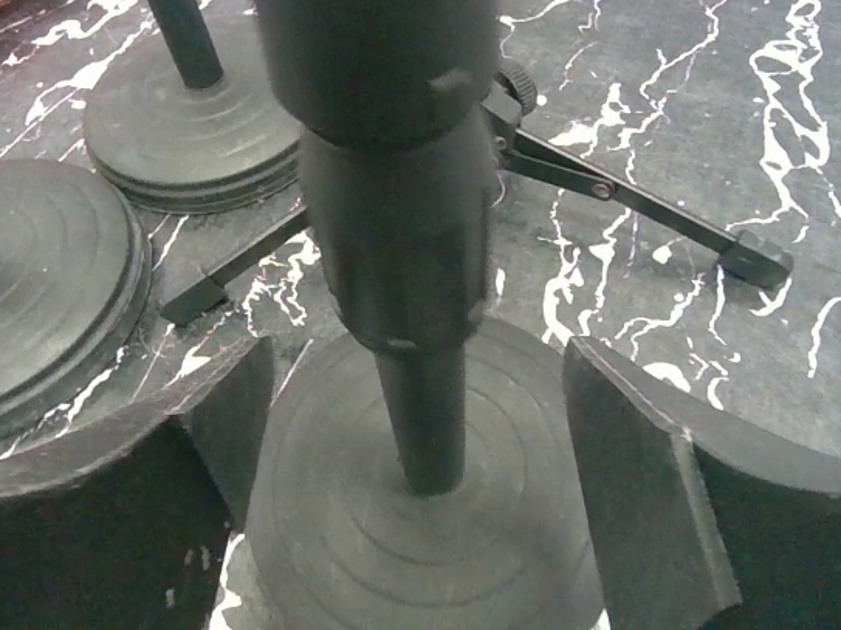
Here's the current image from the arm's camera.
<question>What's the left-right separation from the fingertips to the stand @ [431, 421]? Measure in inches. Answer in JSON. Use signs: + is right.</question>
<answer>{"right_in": 0.1}</answer>
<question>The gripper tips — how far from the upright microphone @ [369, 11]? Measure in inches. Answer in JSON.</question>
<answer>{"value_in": 4.0}</answer>
